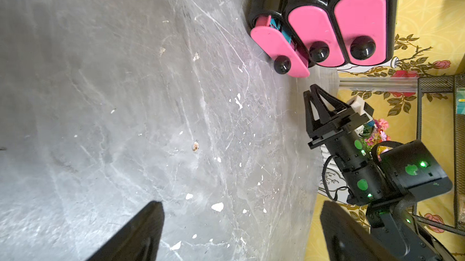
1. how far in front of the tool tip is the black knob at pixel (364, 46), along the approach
~18.2 centimetres
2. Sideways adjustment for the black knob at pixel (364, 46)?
15.9 centimetres right
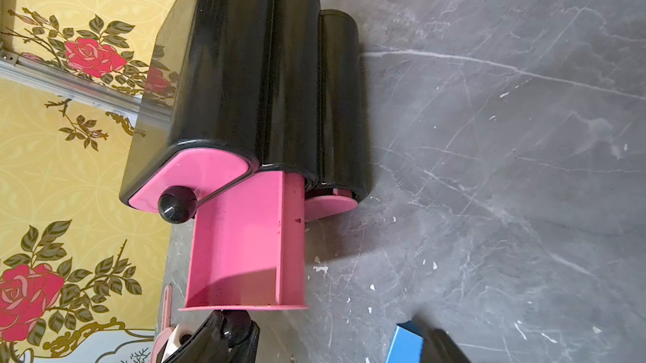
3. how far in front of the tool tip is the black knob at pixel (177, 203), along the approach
~16.6 centimetres
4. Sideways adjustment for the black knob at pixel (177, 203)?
11.9 centimetres left
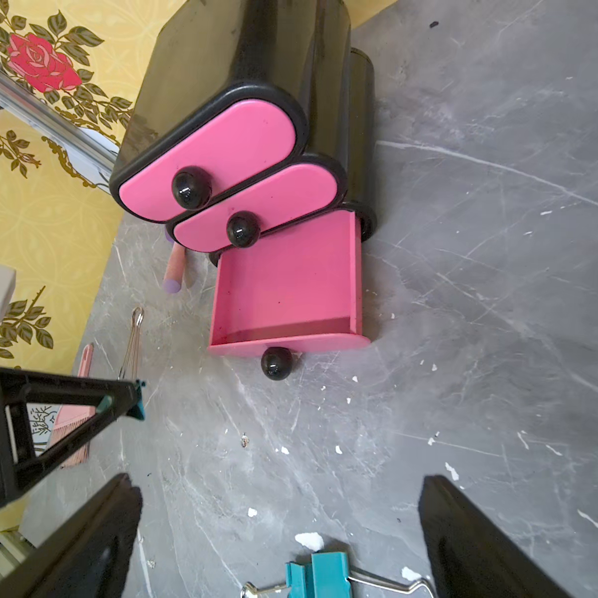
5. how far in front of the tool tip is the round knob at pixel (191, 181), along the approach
~20.0 centimetres
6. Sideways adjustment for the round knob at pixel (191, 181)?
6.3 centimetres left
